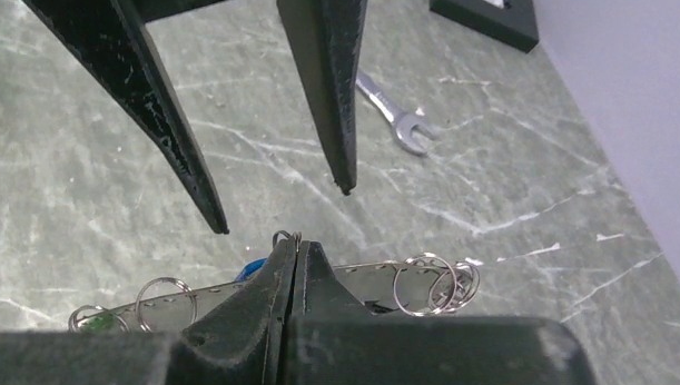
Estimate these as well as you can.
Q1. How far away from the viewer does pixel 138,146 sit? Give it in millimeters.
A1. approximately 393 millimeters

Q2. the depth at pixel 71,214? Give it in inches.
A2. approximately 13.7 inches

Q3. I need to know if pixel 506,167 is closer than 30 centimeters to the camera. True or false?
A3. false

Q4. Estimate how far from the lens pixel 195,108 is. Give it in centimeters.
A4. approximately 43.2 centimeters

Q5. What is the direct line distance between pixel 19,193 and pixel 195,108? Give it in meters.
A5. approximately 0.158 meters

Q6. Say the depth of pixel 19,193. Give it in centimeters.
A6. approximately 34.0 centimeters

